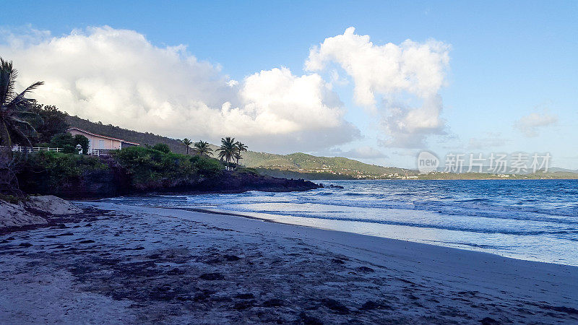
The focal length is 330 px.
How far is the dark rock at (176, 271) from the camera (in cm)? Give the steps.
Edge pixels: (166, 271), (185, 271)
Physical size ~ 31.6 cm
Apparent size = 185 - 166 = 19 px
Depth = focal length * physical size / apparent size = 330 * 31.6 / 19 = 548.8 cm
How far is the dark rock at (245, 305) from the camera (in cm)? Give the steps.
Edge pixels: (233, 306), (254, 304)
Physical size ~ 26.2 cm
Apparent size = sqrt((254 - 233)**2 + (306 - 304)**2) = 21 px
Depth = focal length * physical size / apparent size = 330 * 26.2 / 21 = 411.7 cm
